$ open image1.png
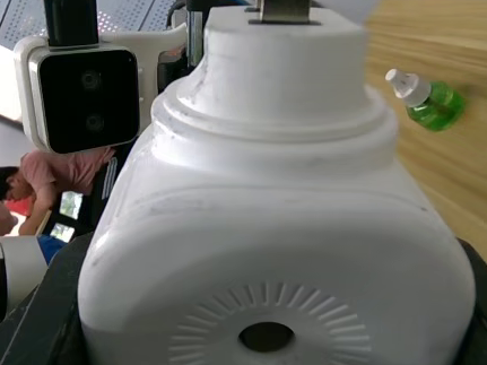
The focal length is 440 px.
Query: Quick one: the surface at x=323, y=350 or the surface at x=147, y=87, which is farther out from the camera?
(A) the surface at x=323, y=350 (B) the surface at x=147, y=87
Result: B
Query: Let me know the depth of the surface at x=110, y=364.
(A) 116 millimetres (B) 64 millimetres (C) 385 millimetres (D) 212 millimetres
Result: B
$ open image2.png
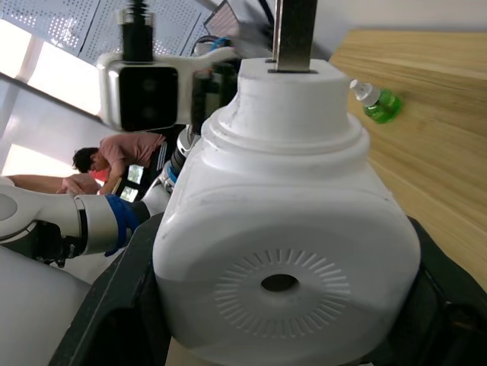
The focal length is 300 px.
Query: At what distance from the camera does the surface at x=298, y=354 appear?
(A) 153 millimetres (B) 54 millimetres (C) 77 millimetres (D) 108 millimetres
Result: C
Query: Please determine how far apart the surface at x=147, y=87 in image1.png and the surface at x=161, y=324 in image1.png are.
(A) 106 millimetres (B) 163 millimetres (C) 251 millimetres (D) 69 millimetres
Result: B
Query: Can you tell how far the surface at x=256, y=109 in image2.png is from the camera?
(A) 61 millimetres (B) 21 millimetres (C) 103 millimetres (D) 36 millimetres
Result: A
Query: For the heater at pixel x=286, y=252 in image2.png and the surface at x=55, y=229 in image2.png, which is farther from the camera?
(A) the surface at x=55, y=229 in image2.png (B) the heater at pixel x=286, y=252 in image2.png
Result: A
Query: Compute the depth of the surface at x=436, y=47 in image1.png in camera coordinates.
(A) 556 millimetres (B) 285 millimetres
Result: A
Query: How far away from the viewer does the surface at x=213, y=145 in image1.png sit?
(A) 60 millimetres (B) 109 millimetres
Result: A
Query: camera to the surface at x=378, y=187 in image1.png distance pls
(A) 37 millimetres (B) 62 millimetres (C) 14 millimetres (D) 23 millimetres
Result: B
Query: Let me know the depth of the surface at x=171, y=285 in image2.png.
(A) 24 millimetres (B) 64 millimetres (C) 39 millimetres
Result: B
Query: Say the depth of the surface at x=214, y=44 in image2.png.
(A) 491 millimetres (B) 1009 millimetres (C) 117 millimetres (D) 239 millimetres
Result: D
